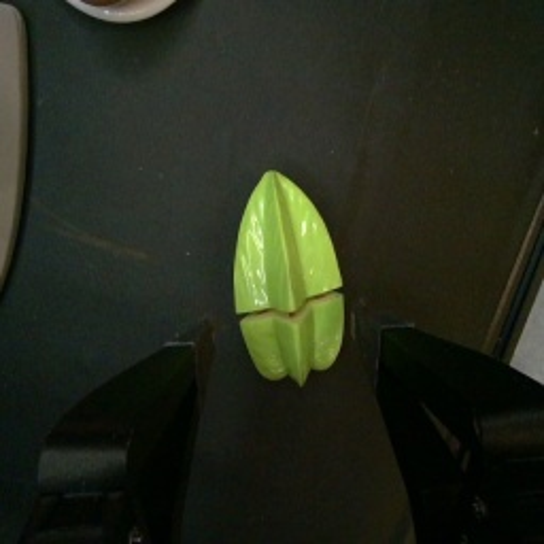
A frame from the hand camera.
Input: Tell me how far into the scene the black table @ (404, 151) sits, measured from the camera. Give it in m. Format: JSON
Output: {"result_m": 0.178}
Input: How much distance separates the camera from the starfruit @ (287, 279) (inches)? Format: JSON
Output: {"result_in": 6.2}
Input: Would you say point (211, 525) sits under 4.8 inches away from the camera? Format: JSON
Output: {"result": false}
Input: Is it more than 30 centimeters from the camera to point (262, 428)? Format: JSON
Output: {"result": false}
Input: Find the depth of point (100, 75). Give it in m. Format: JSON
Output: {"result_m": 0.168}
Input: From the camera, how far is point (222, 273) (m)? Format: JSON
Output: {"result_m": 0.186}
